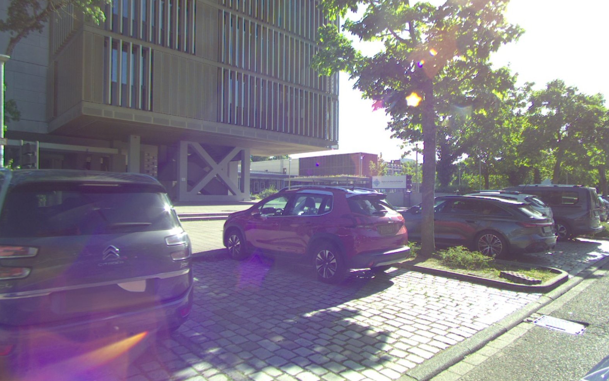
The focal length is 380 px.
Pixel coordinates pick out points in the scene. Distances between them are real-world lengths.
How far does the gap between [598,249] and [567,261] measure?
307cm

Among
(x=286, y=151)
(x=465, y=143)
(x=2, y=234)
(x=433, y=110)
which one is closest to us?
(x=2, y=234)

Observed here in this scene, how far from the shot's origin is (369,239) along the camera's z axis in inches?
236

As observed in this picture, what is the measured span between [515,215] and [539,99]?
8.41 meters

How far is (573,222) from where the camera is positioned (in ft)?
42.6

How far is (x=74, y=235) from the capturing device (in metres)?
2.71

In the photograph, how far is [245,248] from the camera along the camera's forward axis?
25.8 ft

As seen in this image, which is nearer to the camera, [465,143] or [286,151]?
[465,143]

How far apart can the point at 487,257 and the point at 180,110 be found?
754 inches

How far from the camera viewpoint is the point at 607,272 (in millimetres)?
7885

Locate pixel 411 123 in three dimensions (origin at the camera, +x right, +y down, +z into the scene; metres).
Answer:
(2.74, -1.66, 9.99)

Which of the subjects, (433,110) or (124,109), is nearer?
(433,110)

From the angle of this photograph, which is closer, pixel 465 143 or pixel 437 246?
pixel 437 246

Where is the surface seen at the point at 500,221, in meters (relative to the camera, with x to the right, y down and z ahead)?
(4.47, 0.68, 8.95)

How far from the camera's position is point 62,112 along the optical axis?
21.8 metres

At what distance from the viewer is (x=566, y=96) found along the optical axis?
14360 mm

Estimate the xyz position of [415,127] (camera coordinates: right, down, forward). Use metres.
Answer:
(2.84, -1.56, 9.92)

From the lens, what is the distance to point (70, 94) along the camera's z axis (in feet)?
67.0

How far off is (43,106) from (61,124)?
12.6ft

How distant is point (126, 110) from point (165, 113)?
7.25ft

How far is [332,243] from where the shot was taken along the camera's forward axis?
20.4ft

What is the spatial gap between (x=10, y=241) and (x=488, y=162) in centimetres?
3600

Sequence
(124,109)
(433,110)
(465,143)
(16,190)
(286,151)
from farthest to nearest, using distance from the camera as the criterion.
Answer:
(286,151) → (465,143) → (124,109) → (433,110) → (16,190)
